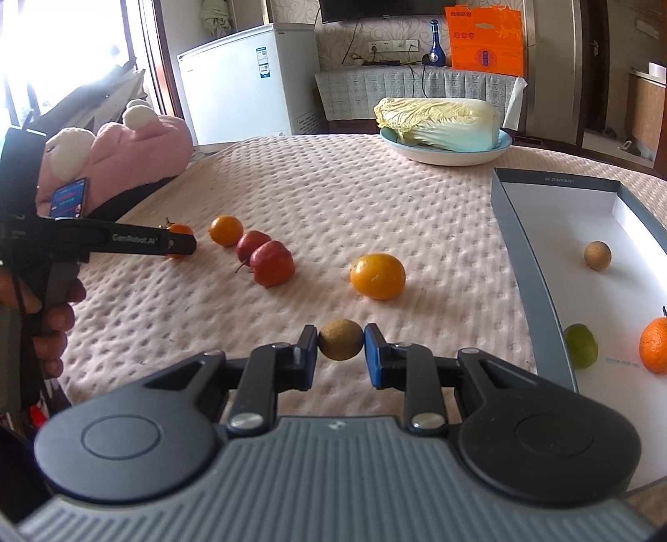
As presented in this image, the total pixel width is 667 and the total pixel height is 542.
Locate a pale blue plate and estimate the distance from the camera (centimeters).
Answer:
[421,152], 37.1 centimeters

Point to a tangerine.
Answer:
[657, 344]

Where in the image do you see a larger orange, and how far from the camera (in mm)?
[377, 276], 202 mm

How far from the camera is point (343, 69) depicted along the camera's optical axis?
1.663m

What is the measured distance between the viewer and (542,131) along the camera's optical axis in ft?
5.265

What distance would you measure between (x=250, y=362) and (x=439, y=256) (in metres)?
0.197

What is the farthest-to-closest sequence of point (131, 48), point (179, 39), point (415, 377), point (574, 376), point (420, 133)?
point (179, 39), point (131, 48), point (420, 133), point (574, 376), point (415, 377)

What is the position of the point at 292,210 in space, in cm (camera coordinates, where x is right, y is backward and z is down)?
(-5.2, -33.7, -5.0)

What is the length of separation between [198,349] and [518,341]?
0.702ft

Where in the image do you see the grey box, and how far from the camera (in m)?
(517, 250), 0.204 m

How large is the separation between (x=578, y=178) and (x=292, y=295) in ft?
1.033

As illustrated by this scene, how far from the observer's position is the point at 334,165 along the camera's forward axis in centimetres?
43.2

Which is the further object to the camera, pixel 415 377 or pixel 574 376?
pixel 574 376

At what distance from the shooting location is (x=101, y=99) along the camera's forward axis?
808 millimetres

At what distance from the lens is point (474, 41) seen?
3.899 ft

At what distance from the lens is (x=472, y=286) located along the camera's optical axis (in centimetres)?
21.3

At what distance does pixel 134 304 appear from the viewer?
9.37 inches

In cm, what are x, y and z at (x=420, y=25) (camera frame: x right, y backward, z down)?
(52.4, -153.1, -148.3)

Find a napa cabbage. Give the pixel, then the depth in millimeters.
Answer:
[438,121], 387 millimeters

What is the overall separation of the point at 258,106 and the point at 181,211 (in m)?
1.577

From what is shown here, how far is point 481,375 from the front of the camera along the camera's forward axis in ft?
0.237

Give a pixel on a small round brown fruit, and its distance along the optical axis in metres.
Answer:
(341, 339), 0.131 metres

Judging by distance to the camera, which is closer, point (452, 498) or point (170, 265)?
point (452, 498)
